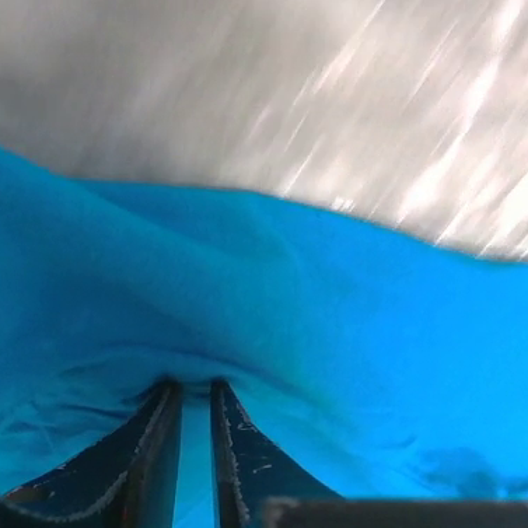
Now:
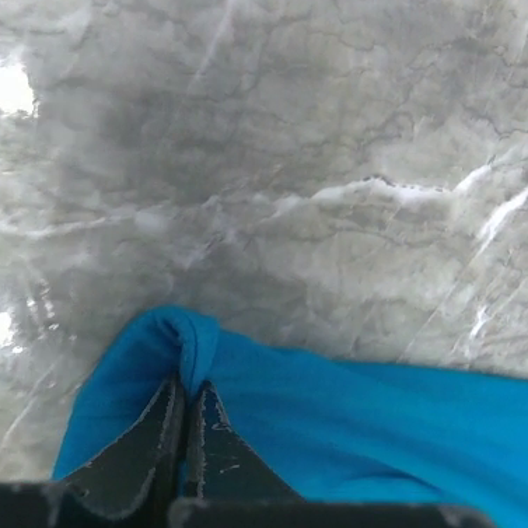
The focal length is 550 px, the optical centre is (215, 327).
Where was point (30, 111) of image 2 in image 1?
out of view
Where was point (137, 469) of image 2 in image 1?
on the gripper
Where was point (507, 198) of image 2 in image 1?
out of view
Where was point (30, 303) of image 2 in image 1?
out of view
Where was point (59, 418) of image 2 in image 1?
out of view
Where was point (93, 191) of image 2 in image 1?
out of view
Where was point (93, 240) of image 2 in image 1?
out of view
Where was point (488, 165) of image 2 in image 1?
out of view
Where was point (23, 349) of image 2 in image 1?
out of view
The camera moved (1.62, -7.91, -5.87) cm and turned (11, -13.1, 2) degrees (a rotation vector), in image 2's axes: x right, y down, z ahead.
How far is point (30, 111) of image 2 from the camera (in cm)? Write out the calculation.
Match in image 1: out of view, so can't triangulate
Depth ≈ 12.4 cm
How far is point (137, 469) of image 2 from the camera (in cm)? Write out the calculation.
Match in image 1: it moves with the camera, so can't triangulate
Depth ≈ 8.6 cm
